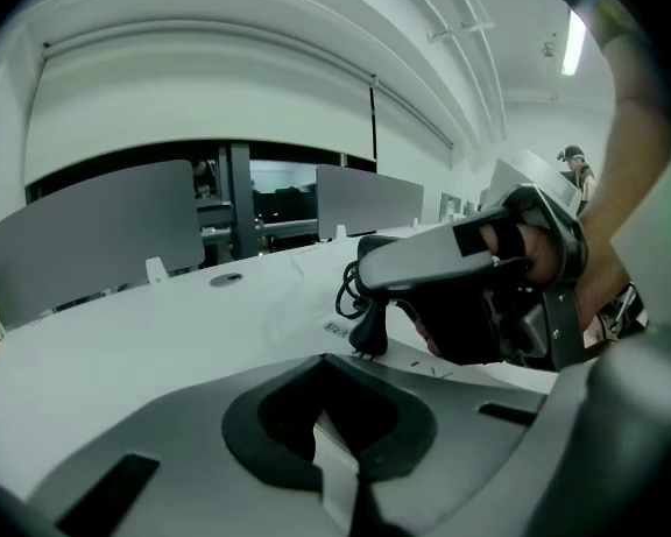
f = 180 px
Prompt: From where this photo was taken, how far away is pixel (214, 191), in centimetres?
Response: It's 60.5 cm away.

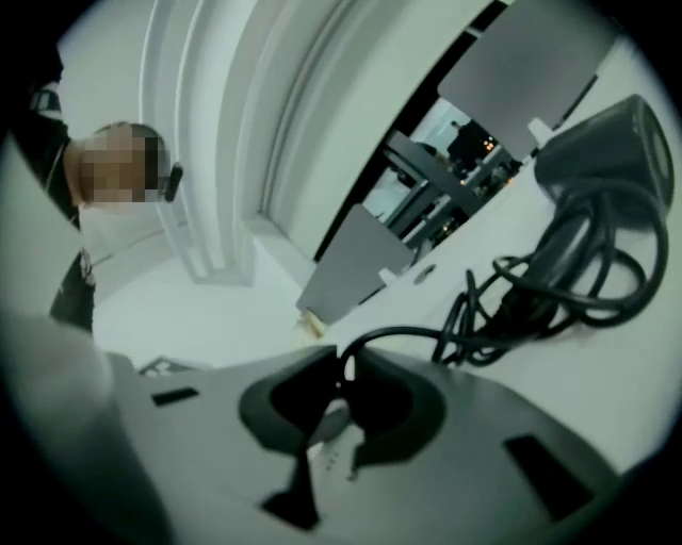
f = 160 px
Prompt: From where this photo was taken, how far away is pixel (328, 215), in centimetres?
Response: It's 88.5 cm away.

